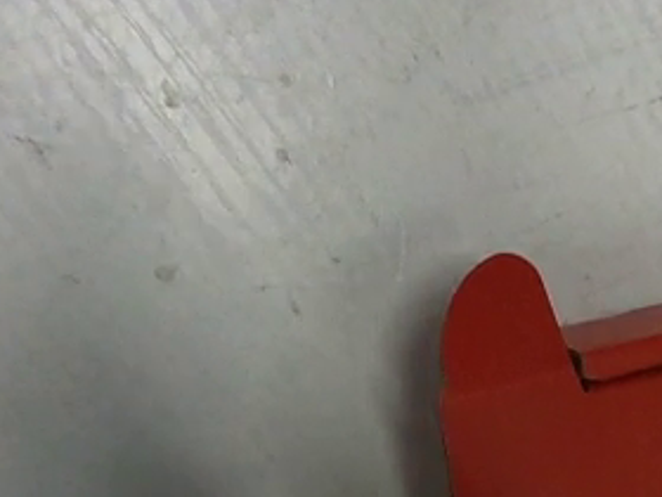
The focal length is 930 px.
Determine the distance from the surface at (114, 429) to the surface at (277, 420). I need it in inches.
0.9 inches

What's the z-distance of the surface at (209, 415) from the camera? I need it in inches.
5.7 inches

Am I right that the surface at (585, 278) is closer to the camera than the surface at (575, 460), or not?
No

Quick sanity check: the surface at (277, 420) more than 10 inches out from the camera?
No

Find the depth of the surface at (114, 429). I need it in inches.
5.6 inches

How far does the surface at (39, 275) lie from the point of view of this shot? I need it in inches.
5.4 inches

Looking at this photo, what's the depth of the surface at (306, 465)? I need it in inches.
5.9 inches

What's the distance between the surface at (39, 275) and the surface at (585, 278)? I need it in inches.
3.5 inches

